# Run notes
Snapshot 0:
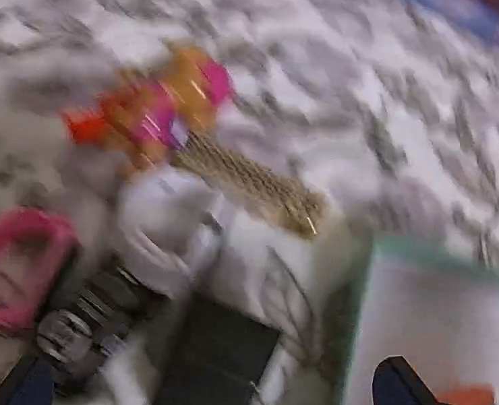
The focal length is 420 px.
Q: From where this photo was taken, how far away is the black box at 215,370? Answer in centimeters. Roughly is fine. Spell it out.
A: Fifteen centimetres
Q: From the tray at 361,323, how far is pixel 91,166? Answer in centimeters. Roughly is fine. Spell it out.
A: Sixteen centimetres
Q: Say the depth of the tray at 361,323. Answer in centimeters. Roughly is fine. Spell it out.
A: Sixteen centimetres
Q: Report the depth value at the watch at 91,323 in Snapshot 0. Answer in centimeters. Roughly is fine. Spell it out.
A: Fifteen centimetres
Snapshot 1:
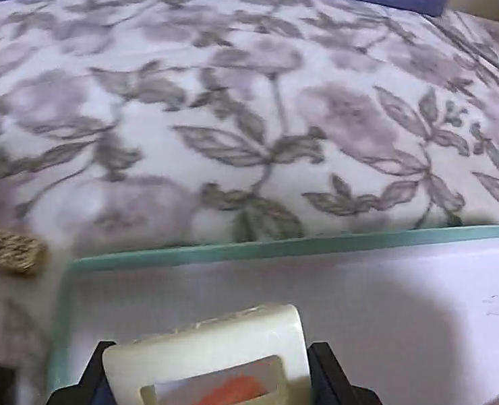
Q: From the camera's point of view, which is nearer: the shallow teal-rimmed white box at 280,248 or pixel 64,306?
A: Pixel 64,306
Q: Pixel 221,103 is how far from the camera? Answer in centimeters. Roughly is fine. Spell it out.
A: Twenty-eight centimetres
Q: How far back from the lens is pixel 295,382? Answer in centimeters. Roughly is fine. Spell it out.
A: Ten centimetres
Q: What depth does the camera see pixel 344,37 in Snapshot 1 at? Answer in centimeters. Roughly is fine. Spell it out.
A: Thirty-four centimetres
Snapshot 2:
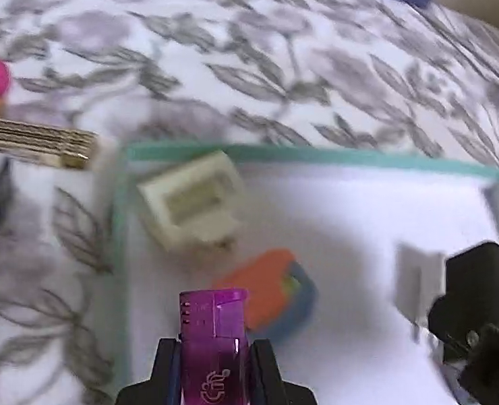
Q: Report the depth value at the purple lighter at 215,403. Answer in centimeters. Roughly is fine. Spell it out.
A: Eleven centimetres
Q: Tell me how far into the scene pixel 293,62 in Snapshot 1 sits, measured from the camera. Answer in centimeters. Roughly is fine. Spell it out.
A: Thirty centimetres
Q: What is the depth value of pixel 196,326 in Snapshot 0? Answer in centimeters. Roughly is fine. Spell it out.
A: Fifteen centimetres
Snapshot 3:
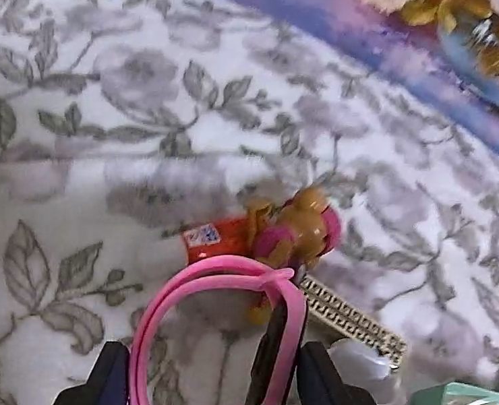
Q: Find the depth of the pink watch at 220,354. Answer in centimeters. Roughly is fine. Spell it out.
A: Twenty centimetres
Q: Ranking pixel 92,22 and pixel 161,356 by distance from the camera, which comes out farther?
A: Pixel 92,22
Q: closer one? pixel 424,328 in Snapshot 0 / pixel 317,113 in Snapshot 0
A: Pixel 424,328 in Snapshot 0
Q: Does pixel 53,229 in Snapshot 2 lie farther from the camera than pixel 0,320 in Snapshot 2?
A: Yep
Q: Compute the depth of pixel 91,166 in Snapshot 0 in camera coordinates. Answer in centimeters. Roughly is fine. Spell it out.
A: Twenty-one centimetres
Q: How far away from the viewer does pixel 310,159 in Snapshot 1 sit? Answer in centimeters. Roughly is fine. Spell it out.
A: Twenty-six centimetres
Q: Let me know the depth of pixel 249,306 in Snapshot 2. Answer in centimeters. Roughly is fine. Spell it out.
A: Nineteen centimetres
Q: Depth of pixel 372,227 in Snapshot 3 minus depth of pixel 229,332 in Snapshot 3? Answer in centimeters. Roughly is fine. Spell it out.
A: Seven centimetres
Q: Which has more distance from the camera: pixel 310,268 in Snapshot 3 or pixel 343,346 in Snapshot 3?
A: Pixel 310,268 in Snapshot 3
